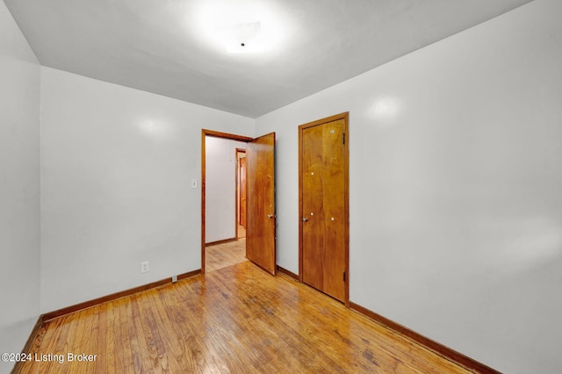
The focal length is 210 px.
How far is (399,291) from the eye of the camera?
6.17 ft

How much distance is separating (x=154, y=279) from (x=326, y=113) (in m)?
2.99

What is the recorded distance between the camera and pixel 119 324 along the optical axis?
1968 millimetres

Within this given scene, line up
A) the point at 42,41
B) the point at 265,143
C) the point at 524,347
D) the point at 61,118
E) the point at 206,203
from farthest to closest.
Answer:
the point at 206,203, the point at 265,143, the point at 61,118, the point at 42,41, the point at 524,347

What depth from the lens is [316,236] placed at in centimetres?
259

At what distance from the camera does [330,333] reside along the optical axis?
73.2 inches

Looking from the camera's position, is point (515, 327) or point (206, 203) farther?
point (206, 203)

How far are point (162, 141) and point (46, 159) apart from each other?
1056mm

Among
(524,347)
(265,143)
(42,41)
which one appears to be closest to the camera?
(524,347)

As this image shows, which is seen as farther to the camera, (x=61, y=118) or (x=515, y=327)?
(x=61, y=118)

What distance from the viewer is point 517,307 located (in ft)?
4.41

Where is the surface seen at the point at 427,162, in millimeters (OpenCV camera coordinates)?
(1205, -199, 1718)

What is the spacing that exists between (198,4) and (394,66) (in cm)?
166

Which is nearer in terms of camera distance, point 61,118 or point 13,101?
point 13,101

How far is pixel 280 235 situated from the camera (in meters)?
3.16

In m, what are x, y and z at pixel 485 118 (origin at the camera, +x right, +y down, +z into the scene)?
(1.42, -0.48, 1.45)

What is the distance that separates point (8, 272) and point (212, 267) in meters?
2.18

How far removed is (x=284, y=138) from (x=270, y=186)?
747mm

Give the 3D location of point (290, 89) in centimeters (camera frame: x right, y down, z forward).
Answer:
(11, -118, 250)

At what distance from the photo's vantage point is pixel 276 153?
10.6 ft

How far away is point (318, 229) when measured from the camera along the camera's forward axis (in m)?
2.56

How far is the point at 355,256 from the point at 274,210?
50.1 inches

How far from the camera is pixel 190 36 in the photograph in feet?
5.16
